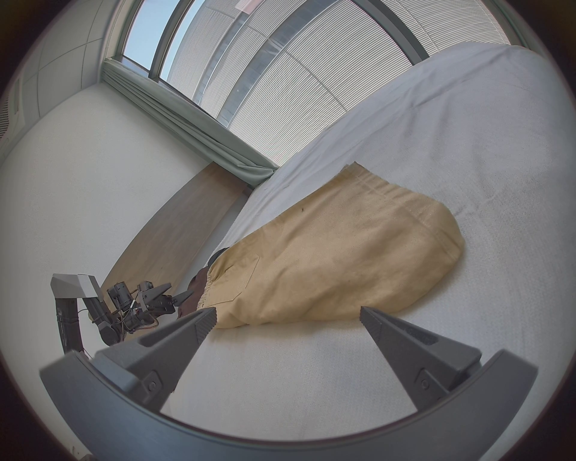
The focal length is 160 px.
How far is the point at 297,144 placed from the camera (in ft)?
3.629

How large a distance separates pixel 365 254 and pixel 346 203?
0.386 feet

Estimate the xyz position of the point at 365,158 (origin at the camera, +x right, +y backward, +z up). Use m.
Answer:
(0.151, -0.262, 0.140)

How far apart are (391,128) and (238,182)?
1311 millimetres

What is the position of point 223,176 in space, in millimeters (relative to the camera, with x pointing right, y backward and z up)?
(-562, -1269, 483)

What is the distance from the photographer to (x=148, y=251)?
2.425 feet

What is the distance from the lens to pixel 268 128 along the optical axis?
105.4cm

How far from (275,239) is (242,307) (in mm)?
137

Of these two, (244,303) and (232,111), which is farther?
(232,111)

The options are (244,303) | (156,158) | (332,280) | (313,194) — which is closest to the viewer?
(332,280)

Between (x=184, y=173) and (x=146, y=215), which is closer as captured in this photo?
(x=146, y=215)

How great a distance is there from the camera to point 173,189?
0.995 metres

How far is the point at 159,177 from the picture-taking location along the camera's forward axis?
3.096 feet

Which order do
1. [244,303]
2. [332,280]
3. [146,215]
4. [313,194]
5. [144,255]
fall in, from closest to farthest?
[332,280], [244,303], [313,194], [144,255], [146,215]

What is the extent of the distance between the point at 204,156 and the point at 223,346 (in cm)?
145.2

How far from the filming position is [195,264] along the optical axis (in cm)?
90.1

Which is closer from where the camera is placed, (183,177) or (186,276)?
(186,276)

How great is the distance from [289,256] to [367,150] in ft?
0.863

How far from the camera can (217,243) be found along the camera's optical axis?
1.052 m

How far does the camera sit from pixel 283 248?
25.2cm

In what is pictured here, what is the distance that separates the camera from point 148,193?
86.1cm

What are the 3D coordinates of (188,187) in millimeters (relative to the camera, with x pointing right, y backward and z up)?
(-752, -1042, 332)

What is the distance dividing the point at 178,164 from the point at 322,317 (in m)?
1.483
